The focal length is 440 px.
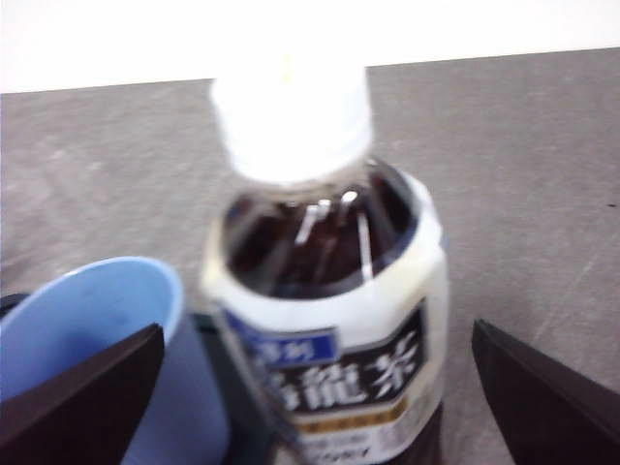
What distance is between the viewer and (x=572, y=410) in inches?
3.17

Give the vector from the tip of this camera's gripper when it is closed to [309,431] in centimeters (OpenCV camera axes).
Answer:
(-0.3, 2.9, 0.4)

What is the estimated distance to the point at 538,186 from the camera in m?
0.350

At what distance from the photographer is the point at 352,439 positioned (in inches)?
5.07

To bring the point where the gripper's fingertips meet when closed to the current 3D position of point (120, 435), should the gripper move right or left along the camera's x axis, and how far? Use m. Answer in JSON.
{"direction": "left", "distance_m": 0.046}

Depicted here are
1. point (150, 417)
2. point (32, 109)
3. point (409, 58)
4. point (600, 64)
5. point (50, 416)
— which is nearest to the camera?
point (50, 416)

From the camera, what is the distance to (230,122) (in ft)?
0.294

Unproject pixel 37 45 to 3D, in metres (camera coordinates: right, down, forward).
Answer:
(-0.418, -0.278, 0.652)

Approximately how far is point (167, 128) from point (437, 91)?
0.323m

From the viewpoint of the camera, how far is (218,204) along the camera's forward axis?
40.6cm

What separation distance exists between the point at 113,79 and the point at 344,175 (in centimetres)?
69.1

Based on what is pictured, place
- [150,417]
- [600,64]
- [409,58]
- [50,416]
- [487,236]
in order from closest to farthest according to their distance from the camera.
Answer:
[50,416]
[150,417]
[487,236]
[600,64]
[409,58]

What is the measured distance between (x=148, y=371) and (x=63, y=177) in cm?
45.6

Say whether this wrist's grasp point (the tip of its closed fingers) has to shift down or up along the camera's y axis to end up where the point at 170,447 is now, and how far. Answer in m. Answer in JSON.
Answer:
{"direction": "down", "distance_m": 0.062}

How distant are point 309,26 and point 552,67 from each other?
291 millimetres

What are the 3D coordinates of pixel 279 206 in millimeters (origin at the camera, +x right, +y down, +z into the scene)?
(-8, -5, 95)

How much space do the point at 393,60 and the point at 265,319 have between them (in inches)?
21.10

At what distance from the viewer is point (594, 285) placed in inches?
10.83

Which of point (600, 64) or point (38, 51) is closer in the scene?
point (600, 64)

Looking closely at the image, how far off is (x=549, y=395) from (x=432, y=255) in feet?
0.118

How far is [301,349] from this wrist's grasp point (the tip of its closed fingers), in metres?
0.023

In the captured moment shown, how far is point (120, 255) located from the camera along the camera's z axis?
0.374m

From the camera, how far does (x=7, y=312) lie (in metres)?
0.343

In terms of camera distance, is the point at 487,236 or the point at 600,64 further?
the point at 600,64

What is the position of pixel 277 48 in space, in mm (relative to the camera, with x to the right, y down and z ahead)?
(-54, -244, 586)

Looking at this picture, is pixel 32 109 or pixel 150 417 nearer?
pixel 150 417

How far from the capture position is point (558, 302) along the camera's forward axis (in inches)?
10.63
